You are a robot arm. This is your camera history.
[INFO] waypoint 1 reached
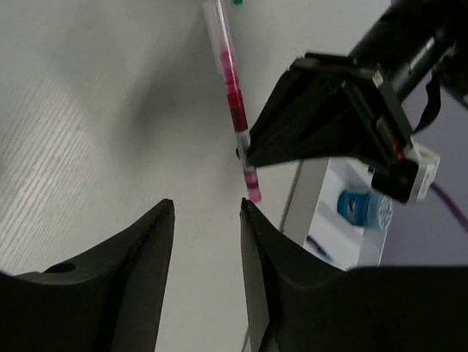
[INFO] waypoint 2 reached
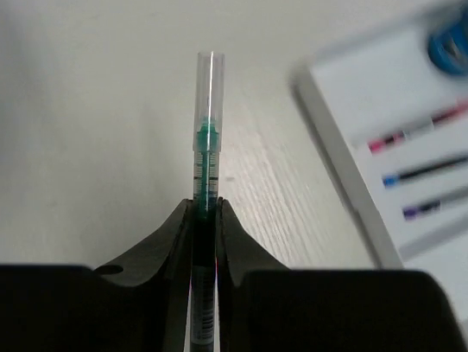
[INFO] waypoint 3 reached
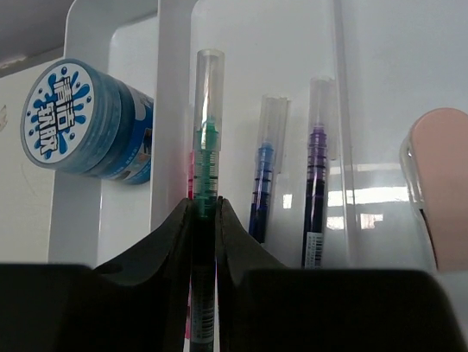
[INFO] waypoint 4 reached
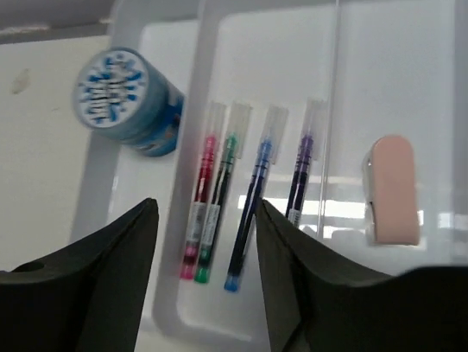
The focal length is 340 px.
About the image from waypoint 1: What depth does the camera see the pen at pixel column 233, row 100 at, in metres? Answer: 0.219
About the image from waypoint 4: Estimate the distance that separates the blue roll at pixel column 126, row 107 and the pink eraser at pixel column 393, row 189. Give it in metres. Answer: 0.176
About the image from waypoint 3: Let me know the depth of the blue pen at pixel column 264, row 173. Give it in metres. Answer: 0.194
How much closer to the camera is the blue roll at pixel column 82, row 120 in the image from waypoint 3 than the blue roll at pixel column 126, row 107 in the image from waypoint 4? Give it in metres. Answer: 0.051
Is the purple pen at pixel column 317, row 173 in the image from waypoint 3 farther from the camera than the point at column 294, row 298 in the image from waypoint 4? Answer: Yes.
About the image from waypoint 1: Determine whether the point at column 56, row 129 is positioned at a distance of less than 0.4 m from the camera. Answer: Yes.
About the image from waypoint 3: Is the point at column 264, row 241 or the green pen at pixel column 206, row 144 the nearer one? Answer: green pen at pixel column 206, row 144
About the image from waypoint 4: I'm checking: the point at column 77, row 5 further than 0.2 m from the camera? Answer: Yes.
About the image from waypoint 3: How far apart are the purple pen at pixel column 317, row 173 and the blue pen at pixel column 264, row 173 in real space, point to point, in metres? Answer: 0.030
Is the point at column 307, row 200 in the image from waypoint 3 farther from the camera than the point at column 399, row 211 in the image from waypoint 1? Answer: No.
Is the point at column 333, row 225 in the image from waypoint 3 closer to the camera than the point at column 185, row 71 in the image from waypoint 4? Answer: Yes.
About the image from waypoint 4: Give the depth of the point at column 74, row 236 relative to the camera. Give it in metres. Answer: 0.258
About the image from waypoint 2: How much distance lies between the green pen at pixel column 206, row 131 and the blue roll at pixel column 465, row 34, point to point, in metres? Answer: 0.270
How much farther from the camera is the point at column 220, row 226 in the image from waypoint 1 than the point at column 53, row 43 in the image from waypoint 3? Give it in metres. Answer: 0.066
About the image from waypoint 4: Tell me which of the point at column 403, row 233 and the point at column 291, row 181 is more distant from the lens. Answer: point at column 291, row 181
